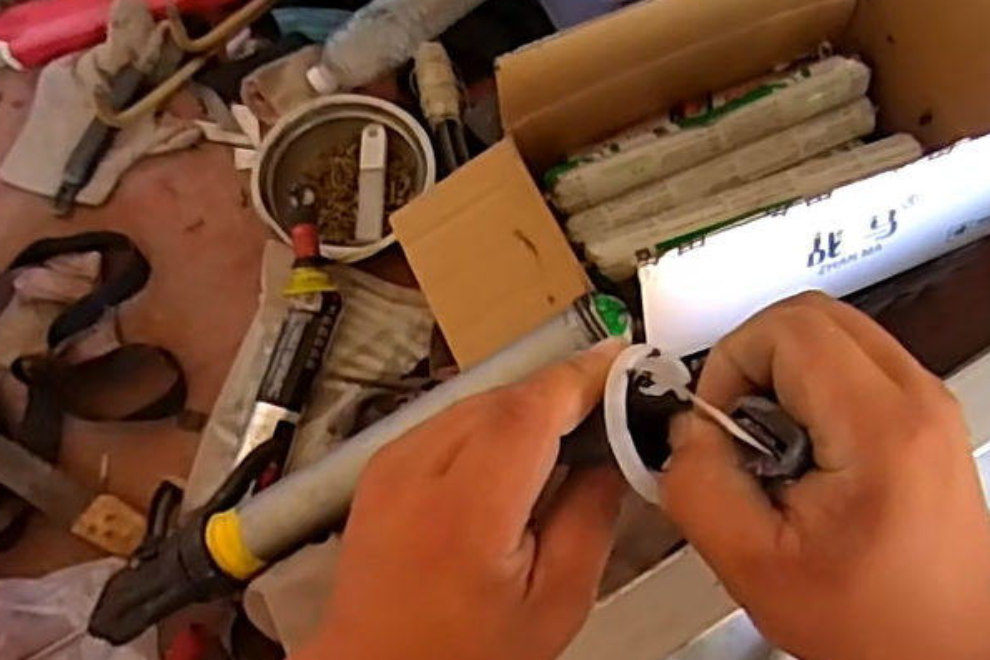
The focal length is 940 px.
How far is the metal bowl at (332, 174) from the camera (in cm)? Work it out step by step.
Opposite edges: (250, 178), (437, 178)
Real span ~ 19.5 cm
Span in the image = 437 - 250 = 187 px
Distance from the camera = focal length * real span / span in the image = 940 * 19.5 / 187 = 98.0 cm
